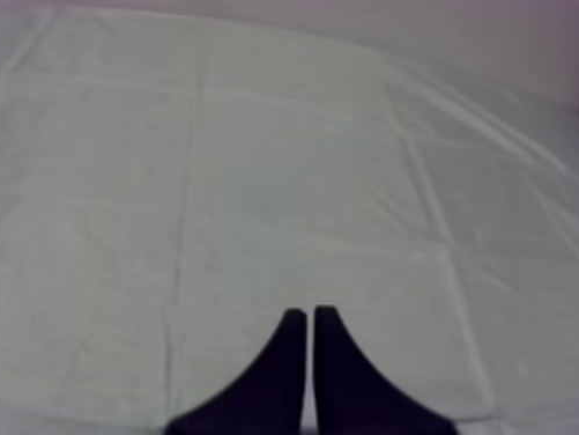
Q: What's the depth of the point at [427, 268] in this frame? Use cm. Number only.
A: 35.1
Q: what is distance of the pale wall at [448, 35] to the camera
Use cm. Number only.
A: 60.0
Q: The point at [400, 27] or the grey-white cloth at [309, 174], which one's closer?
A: grey-white cloth at [309, 174]
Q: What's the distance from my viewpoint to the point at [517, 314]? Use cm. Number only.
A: 33.5
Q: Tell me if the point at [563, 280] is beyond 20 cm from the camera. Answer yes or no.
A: yes
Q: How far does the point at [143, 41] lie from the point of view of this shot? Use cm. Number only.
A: 51.0
